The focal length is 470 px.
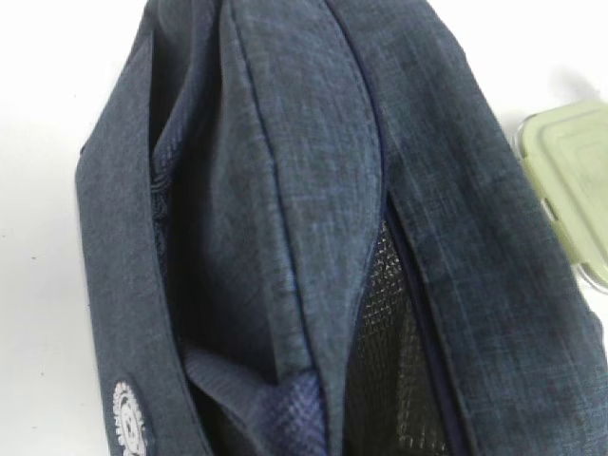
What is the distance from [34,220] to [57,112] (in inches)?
3.41

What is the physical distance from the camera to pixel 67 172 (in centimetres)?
33.0

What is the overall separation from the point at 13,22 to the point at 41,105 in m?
0.080

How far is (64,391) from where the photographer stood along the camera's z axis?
0.276 meters

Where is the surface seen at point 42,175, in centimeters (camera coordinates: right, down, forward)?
(-18.0, -2.6, 32.4)

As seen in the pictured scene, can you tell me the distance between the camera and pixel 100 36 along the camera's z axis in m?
0.384

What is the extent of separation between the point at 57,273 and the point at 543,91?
1.667ft

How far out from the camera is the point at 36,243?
30.5 cm

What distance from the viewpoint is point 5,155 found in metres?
0.321

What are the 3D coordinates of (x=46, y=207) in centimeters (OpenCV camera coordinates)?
(-17.3, -0.3, 31.5)

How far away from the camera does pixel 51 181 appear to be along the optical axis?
324 millimetres

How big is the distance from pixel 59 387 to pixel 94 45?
0.850 ft

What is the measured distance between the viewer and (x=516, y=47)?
21.25 inches

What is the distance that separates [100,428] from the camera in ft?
0.899

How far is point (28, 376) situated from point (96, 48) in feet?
0.819

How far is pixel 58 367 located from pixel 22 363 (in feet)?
0.064

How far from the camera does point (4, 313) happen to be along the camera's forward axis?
28.3 centimetres

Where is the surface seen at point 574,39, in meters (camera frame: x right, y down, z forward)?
(0.334, -0.214, 0.583)
